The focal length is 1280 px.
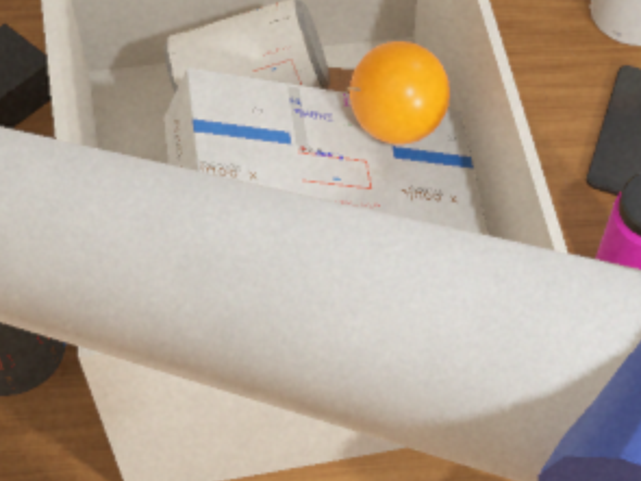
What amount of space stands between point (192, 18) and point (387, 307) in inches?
33.39

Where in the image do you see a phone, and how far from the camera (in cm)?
[637,129], 111.7 cm

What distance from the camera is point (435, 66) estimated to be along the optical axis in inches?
35.38

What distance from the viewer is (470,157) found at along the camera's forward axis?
964 mm

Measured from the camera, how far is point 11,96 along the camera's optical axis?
1.098m

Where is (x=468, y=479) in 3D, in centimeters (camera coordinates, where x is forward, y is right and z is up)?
(95.1, 11.0, -17.9)

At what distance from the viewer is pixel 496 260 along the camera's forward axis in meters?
0.300

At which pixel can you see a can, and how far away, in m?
[255, 46], 0.987 m

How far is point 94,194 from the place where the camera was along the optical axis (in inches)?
14.13

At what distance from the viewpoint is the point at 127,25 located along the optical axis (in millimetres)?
1113

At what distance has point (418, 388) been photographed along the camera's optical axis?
11.70 inches

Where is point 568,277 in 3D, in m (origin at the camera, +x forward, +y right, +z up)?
(0.290, 0.057, -0.008)

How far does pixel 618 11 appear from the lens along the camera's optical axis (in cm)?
114.8
